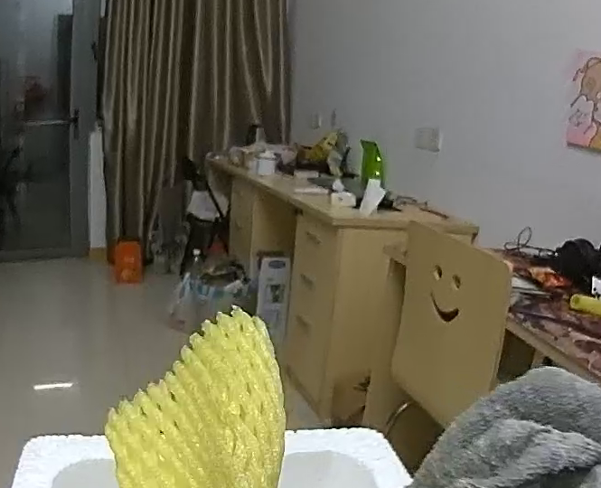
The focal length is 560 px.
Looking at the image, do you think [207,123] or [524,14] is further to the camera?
[207,123]

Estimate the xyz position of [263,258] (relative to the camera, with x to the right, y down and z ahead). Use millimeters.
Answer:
(-169, 64, 2555)

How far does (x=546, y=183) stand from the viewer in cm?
164.3

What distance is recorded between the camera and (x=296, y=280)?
6.873 ft

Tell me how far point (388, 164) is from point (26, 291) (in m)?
2.079

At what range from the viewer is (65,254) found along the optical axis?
358.7 cm

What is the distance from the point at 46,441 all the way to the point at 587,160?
1622 millimetres

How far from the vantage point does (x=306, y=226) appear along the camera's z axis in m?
1.995

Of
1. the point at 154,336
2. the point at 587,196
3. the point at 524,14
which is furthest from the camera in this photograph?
the point at 154,336

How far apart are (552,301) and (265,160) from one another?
1.769 metres

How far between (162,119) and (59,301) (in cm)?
134.2

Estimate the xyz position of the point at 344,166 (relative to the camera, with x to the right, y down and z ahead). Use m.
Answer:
(0.230, -0.405, 2.869)

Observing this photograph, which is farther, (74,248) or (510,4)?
(74,248)

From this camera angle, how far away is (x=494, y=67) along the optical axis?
1847 millimetres

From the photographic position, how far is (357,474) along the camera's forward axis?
0.777 feet

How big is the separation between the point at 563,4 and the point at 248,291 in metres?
1.751

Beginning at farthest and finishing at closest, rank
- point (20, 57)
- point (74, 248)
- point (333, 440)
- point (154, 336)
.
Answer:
point (74, 248) > point (20, 57) > point (154, 336) > point (333, 440)

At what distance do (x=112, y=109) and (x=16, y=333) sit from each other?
5.213 feet

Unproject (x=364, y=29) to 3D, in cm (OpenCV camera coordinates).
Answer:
(34.4, -112.5, 272.7)

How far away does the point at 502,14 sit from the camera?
5.859 feet

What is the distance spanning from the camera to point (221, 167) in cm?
305.3

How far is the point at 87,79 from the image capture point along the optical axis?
11.099 feet

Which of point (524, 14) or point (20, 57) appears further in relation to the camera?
point (20, 57)
